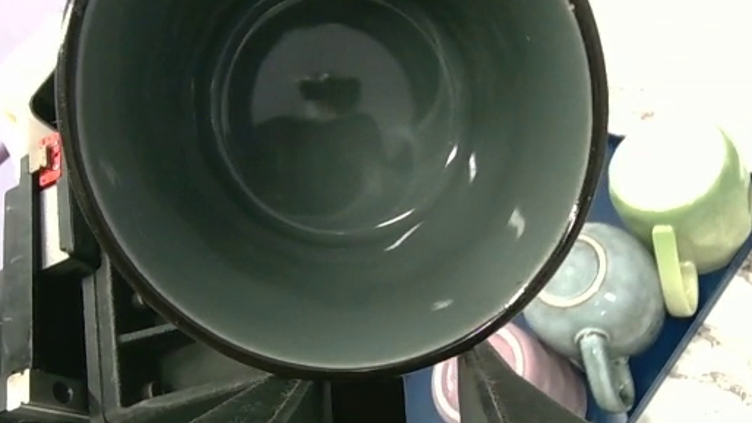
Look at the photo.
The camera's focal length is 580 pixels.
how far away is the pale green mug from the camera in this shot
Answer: Around 35.7 cm
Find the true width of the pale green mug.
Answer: Around 7.9 cm
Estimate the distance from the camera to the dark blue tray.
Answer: Around 40.8 cm
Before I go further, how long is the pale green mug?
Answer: Around 11.3 cm
